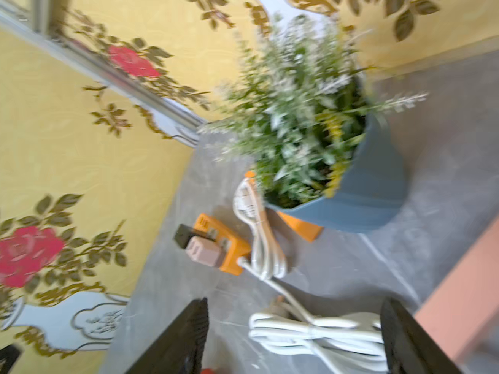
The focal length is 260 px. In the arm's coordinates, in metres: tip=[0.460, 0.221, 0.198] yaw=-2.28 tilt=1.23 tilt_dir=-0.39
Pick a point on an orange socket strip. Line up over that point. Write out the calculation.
Orange socket strip: pixel (236, 248)
Where the gripper would land: (441, 347)
Offset right in the image ≈ -0.243 m
Offset up in the image ≈ 0.125 m
Image right, in the arm's axes = (cos(yaw), sin(yaw)) = (cos(-2.28), sin(-2.28)) = (-0.651, -0.759)
Image up, in the arm's axes = (-sin(yaw), cos(yaw)) = (0.759, -0.651)
Move = offset right × image right + offset up × image up = -0.243 × (-0.651, -0.759) + 0.125 × (0.759, -0.651) = (0.253, 0.103) m
New position = tip + move = (0.460, 0.221) + (0.253, 0.103) = (0.713, 0.324) m
Distance to move = √(0.253² + 0.103²) = 0.273 m
Lined up already (within 0.02 m)? 0.273 ≥ 0.02, so no
